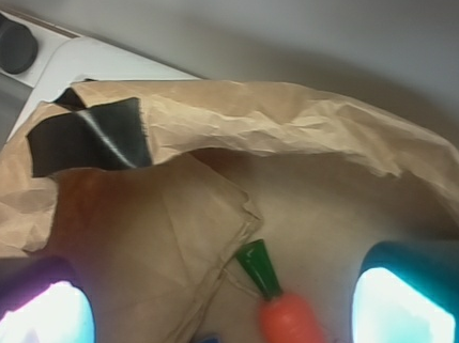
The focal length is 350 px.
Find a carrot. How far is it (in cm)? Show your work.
Location: (290, 328)
Edges: (266, 338), (314, 315)
Size in pixels = √((314 − 266)² + (338 − 315)²) = 53 px
Real size ≈ 2.9 cm
Depth = focal length × real size / size in pixels = 350 × 2.9 / 53 = 19.2 cm
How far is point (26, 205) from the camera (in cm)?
11.8
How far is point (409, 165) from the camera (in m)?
0.121
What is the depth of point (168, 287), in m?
0.213
